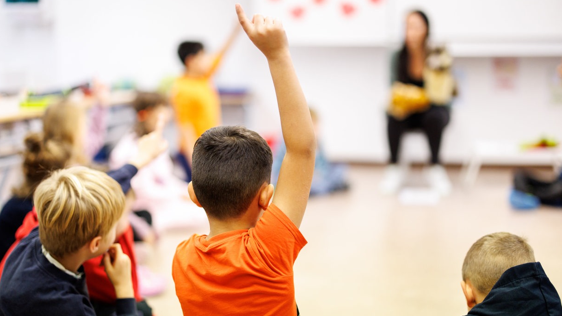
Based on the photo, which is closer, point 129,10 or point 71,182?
point 71,182

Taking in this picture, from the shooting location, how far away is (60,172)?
3.83ft

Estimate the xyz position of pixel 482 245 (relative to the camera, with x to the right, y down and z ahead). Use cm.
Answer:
(42, 18, 109)

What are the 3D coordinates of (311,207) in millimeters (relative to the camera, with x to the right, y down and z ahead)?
(204, 339, 3549)

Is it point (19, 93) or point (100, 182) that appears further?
point (19, 93)

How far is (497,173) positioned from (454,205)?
50.8 inches

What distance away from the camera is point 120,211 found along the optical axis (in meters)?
1.21

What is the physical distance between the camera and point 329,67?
4926mm

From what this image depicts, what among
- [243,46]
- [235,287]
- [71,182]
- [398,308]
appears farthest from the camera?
[243,46]

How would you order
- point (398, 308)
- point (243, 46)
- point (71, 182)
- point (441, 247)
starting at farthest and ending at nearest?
point (243, 46) → point (441, 247) → point (398, 308) → point (71, 182)

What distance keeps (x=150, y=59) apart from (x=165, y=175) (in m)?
2.63

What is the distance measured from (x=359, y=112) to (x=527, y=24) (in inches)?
63.5

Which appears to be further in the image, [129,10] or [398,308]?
[129,10]

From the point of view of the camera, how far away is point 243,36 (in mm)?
5237

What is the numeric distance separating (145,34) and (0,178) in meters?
2.00

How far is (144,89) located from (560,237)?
364 cm

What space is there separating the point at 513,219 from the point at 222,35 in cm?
329

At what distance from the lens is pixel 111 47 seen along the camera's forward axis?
5410 millimetres

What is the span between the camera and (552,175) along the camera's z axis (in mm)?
4348

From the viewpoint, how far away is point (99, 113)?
3.76m

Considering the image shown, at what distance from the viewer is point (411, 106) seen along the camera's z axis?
3.96 m

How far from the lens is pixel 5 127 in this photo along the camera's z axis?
9.96 feet

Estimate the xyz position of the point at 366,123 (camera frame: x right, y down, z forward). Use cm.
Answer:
(81, -32, 495)
